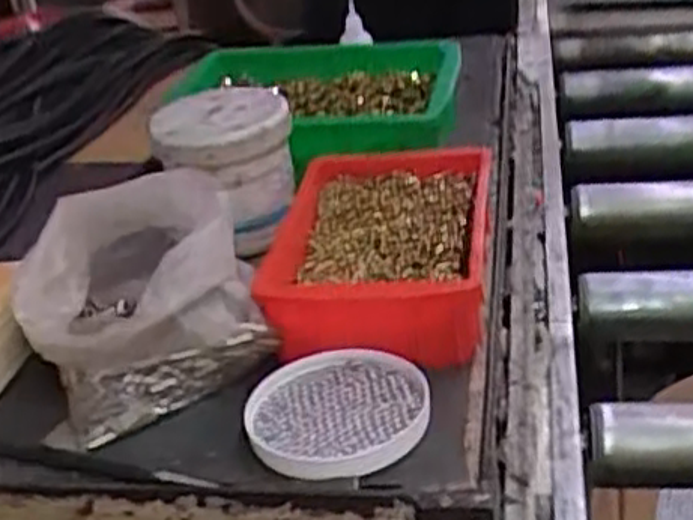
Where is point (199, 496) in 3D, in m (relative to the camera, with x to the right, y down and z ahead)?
(-0.074, 0.119, 0.473)

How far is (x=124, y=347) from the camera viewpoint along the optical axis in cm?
51.8

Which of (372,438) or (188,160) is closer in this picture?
(372,438)

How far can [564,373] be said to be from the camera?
546 mm

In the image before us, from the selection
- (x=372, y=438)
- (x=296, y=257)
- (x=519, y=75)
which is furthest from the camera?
(x=519, y=75)

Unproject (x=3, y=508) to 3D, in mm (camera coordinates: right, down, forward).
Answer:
(-179, 130, 496)

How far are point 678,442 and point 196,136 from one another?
1.163 ft

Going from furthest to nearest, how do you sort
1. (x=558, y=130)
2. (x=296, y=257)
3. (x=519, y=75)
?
(x=519, y=75)
(x=558, y=130)
(x=296, y=257)

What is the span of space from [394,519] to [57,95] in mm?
557

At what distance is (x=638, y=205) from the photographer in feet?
2.454

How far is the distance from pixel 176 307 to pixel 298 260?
4.78 inches

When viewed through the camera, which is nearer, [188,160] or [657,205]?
[188,160]

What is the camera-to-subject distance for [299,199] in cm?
63.9

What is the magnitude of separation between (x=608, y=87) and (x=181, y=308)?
589 mm

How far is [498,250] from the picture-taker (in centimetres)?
66.1

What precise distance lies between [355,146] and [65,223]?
220 mm

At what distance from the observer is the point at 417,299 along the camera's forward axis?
0.496 meters

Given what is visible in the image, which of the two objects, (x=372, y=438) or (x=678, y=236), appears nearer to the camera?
(x=372, y=438)

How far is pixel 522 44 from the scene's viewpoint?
101.5 centimetres

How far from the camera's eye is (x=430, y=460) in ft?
1.564

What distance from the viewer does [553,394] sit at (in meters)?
0.528

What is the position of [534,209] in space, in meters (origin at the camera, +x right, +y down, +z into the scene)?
(0.144, -0.039, 0.713)

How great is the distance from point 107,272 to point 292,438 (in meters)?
0.187
